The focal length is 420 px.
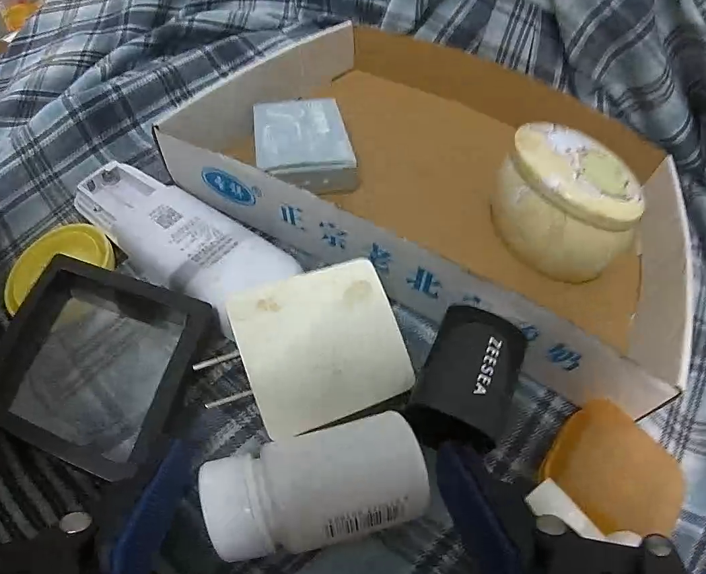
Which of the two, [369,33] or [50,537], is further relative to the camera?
[369,33]

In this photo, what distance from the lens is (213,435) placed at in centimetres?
12.5

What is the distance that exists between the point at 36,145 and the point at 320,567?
0.272 meters

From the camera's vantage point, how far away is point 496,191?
7.24 inches

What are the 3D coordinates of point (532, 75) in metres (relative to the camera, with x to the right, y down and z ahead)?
(0.135, -0.158, 0.258)

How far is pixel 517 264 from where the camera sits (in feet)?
0.593

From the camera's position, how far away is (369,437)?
0.327 ft

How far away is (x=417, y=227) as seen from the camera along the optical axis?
19.0 centimetres

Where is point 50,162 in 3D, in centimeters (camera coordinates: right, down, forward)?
(-18.4, -8.4, 19.9)

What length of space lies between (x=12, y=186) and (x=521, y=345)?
276 mm

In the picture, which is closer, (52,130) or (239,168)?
(239,168)

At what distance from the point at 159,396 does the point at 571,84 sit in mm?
307

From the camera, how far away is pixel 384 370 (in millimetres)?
121

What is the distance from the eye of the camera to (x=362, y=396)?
11.7cm

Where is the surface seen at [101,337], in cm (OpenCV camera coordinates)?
(-9.9, 1.8, 14.2)

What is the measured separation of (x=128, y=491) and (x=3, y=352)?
0.077 m

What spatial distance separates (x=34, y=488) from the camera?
88 mm

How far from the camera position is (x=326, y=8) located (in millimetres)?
318

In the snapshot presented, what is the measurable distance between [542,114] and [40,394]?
0.309 meters

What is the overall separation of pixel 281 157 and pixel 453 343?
0.380 feet

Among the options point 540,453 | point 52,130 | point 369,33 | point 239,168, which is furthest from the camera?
point 369,33

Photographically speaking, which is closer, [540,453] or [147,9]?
[540,453]

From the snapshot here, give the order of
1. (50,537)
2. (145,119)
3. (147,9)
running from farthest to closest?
(147,9) → (145,119) → (50,537)
